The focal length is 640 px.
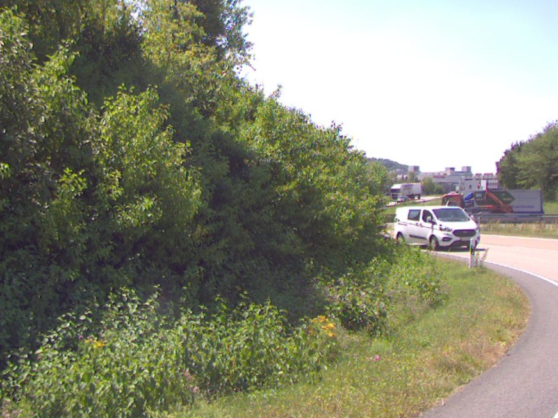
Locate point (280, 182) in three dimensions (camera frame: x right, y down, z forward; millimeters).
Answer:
(0, -524, 13149)

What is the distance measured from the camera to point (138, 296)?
7588mm

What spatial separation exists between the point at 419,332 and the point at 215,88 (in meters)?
9.10

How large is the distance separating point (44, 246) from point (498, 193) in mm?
66227

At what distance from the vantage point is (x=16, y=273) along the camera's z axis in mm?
6302

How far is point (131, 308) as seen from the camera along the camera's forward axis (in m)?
6.94

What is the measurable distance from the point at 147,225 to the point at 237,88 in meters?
9.43

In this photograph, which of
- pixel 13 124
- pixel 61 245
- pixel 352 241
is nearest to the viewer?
pixel 13 124

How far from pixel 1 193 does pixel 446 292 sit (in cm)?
995

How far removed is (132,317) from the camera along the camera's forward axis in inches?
283

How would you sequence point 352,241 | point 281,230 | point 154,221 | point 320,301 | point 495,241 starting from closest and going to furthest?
point 154,221 → point 320,301 → point 281,230 → point 352,241 → point 495,241

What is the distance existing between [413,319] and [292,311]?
3234 millimetres

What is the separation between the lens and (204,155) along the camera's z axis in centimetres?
1057

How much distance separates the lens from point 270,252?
1166 centimetres

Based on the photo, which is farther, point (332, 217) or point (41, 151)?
point (332, 217)

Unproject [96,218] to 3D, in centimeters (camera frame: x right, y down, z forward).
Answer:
(-240, 12, 814)

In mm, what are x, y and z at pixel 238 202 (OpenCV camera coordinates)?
(-721, -106, 11171)

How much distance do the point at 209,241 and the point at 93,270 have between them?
9.34 feet

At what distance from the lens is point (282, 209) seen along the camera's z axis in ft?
41.3

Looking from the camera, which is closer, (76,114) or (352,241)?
(76,114)

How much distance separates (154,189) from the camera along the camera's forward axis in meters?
9.31

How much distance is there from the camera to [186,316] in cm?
757

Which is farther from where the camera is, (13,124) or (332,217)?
(332,217)
